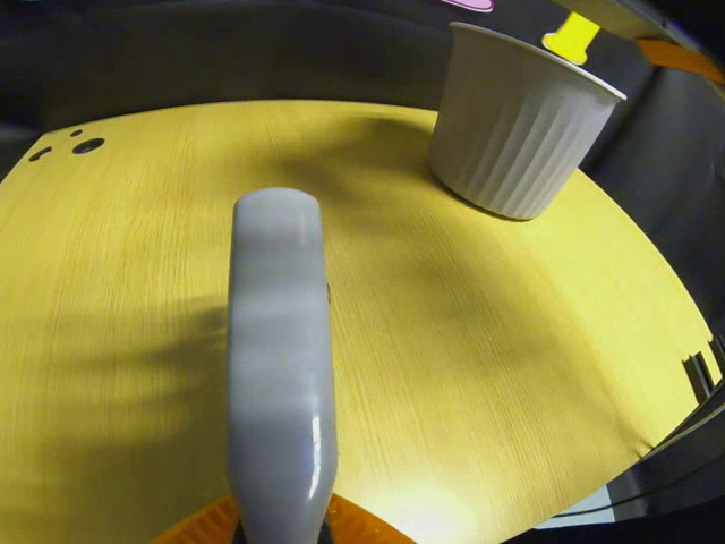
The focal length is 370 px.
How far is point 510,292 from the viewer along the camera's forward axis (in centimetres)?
35.3

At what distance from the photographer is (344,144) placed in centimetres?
50.0

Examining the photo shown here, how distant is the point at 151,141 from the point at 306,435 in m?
0.54

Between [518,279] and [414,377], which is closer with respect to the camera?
[414,377]

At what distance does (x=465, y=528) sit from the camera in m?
0.18

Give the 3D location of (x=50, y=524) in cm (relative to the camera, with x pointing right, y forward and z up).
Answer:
(-19.8, 11.2, -18.4)

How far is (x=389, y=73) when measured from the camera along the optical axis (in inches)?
22.99

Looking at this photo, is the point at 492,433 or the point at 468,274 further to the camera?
the point at 468,274

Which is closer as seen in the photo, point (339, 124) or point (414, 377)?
point (414, 377)

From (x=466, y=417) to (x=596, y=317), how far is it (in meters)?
0.24

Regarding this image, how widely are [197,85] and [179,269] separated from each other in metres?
0.46

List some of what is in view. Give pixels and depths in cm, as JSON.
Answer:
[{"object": "yellow bench", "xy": [71, 368], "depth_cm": 19.9}]

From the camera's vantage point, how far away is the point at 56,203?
0.32 m

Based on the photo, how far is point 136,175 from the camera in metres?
0.38

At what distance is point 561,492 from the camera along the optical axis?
21.5cm

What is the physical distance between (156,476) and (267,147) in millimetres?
449

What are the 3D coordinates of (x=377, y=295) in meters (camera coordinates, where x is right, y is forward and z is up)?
(0.013, 0.311, -0.022)

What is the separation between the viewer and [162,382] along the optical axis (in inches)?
8.37
